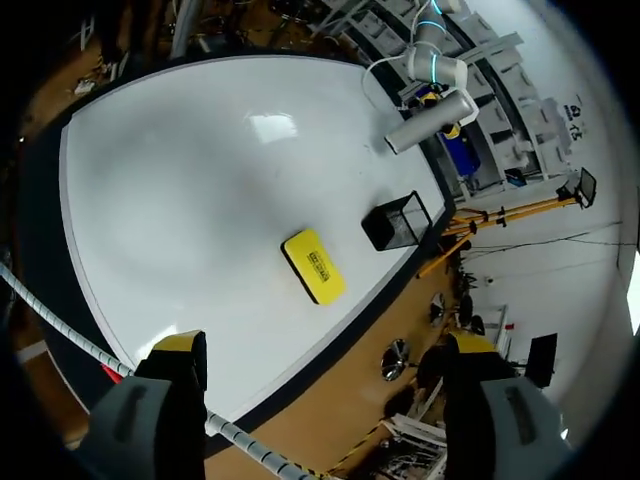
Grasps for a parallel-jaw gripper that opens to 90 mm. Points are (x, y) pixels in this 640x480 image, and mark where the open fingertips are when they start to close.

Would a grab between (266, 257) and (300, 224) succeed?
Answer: No

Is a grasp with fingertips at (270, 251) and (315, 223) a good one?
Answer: No

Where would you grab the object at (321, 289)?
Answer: [[286, 280], [329, 251]]

